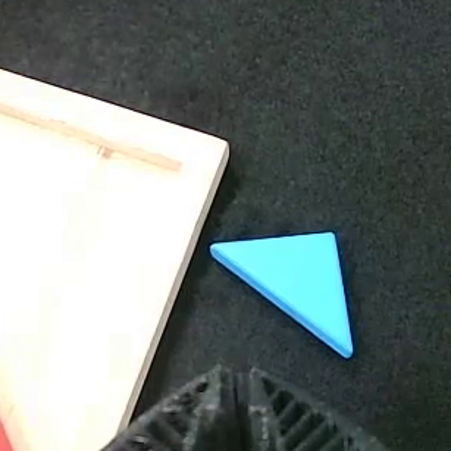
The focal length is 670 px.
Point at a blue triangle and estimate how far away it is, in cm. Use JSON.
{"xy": [294, 272], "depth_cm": 17.9}
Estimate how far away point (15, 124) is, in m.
0.190
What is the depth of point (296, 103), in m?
0.201
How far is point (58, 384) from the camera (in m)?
0.170
